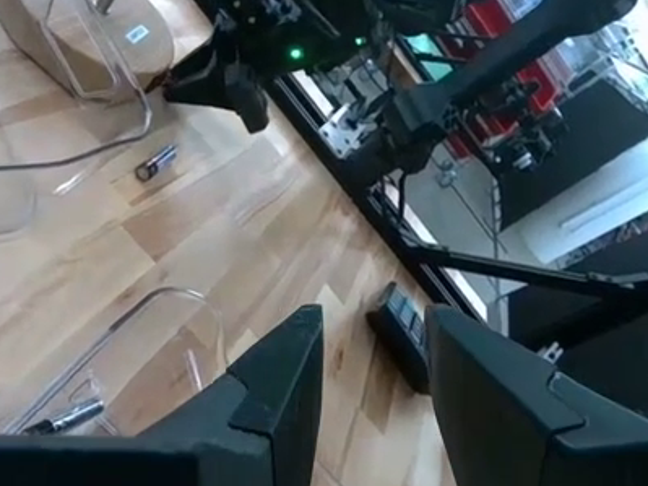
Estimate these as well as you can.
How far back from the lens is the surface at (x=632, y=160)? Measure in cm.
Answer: about 446.8 cm
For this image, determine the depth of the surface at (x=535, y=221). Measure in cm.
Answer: about 492.0 cm
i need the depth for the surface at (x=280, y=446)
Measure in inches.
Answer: about 2.4 in
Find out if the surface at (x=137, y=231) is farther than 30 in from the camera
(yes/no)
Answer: no
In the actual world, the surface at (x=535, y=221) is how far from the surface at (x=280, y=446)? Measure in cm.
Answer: about 525.7 cm
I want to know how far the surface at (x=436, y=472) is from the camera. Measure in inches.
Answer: about 21.2 in
